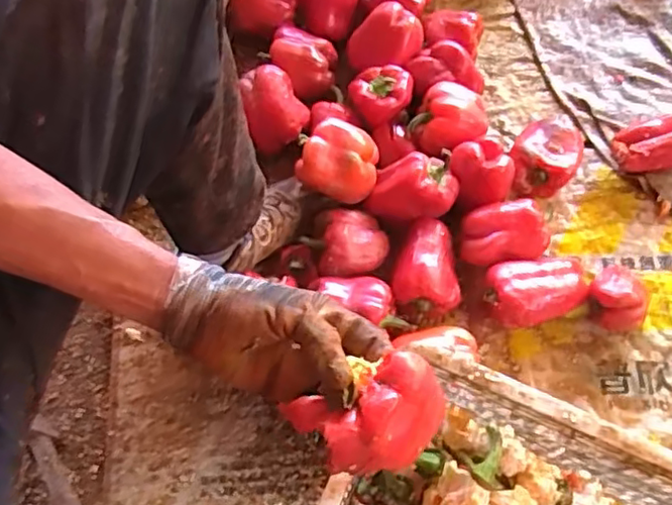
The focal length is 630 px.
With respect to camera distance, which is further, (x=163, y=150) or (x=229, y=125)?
(x=229, y=125)

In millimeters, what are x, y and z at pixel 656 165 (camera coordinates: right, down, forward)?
(449, -122, 884)

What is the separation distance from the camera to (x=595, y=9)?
40.50 inches

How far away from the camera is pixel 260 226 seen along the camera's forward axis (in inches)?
31.69

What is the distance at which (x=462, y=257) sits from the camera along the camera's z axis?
0.83 m

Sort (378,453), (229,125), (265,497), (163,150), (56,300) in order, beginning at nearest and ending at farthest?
(378,453)
(56,300)
(163,150)
(229,125)
(265,497)

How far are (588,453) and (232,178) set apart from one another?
436mm

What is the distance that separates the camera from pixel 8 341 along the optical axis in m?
0.41

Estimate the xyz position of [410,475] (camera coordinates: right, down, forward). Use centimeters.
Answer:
(7.3, 21.9, 62.0)

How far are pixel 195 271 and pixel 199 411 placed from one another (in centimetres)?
46.0

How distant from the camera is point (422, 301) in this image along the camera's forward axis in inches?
31.09

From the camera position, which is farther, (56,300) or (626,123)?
(626,123)

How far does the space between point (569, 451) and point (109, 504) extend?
0.54m

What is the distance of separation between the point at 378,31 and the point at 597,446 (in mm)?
642

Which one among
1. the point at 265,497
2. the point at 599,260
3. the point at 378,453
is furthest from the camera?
the point at 599,260

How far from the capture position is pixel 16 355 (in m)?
0.41

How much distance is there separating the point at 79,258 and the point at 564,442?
0.43 meters

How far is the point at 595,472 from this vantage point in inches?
23.69

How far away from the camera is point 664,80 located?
38.42 inches

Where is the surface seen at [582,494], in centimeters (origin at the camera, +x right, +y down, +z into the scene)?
(23.3, 22.8, 59.5)

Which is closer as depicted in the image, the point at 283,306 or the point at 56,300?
the point at 283,306

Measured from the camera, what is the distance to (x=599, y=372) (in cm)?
81.1

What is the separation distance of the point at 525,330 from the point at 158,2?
1.963ft
